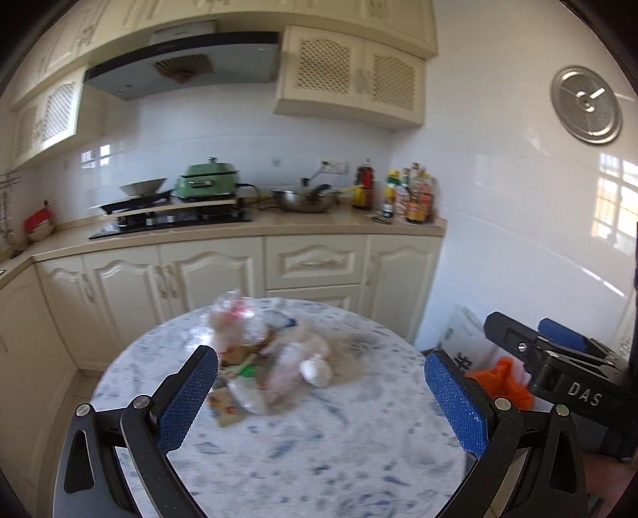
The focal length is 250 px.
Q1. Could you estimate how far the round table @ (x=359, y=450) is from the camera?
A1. 24 cm.

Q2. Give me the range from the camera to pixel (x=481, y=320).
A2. 88 cm.

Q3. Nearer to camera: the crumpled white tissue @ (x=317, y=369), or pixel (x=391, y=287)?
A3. The crumpled white tissue @ (x=317, y=369).

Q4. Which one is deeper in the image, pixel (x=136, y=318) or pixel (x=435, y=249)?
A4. Pixel (x=435, y=249).

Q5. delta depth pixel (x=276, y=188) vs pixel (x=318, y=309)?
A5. 75 cm.

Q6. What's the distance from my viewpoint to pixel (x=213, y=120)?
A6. 106 cm.

